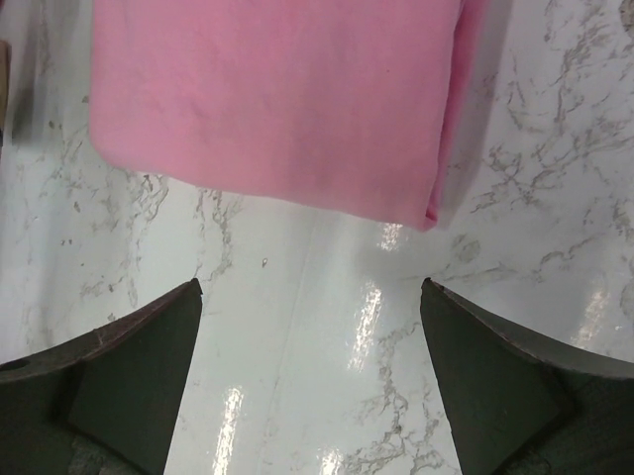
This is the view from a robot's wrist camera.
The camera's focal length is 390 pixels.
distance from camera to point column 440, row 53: 6 inches
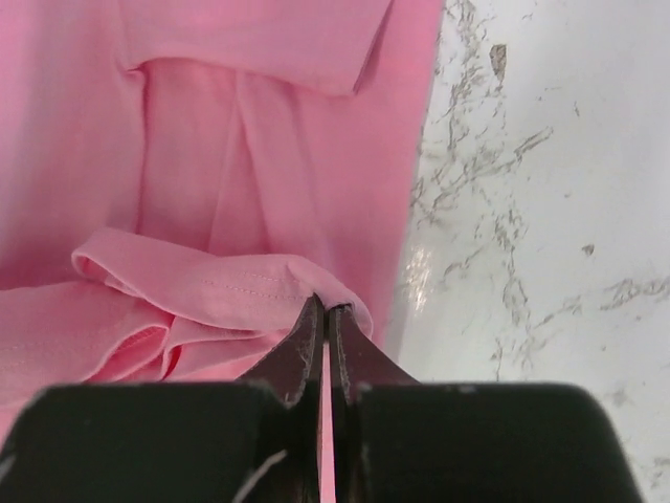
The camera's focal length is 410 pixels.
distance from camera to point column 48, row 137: 8 inches
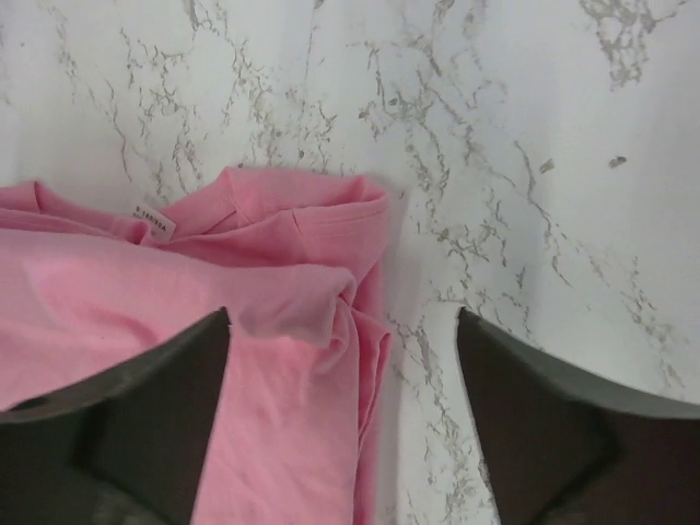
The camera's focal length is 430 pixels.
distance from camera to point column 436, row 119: 8 inches
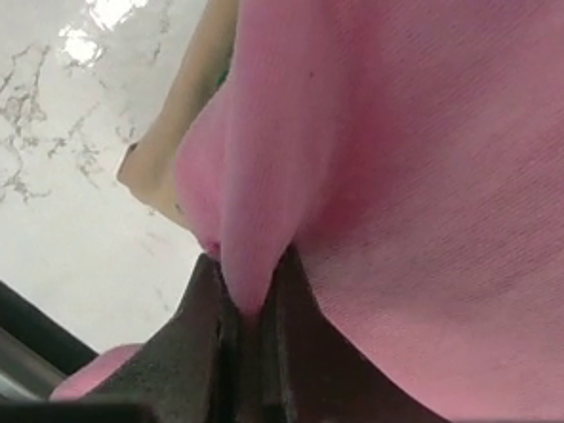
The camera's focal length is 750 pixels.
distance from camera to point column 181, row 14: 9 inches
